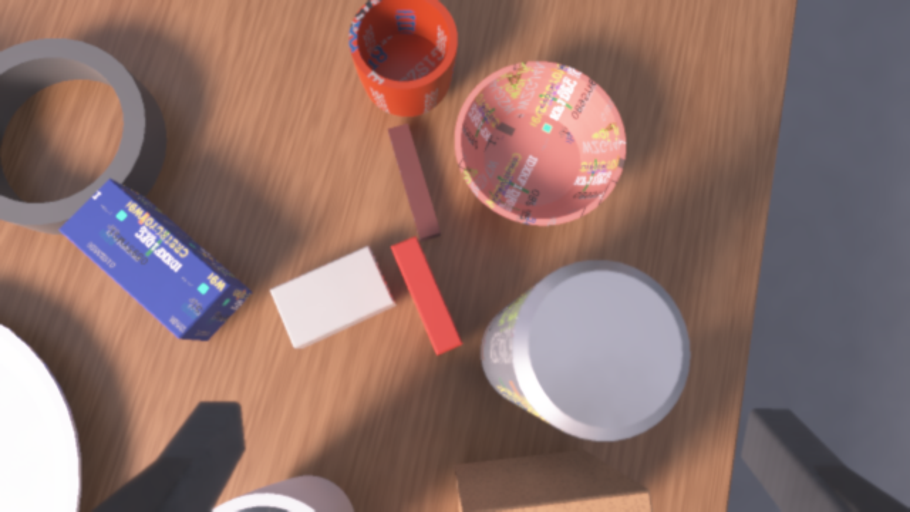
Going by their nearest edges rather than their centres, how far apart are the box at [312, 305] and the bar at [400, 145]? 1.0 inches.
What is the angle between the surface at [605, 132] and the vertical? 26 degrees.
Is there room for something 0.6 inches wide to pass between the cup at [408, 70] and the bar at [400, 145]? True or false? False.
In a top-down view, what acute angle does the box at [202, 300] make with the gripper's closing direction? 39 degrees.
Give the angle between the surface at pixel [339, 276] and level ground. 0 degrees.
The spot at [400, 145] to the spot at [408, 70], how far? 1.7 inches.
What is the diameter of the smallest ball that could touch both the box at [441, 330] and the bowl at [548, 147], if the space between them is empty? 1.4 inches.
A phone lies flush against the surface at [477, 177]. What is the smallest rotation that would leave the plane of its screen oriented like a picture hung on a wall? 29 degrees.
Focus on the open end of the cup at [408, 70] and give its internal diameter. 1.8 inches.
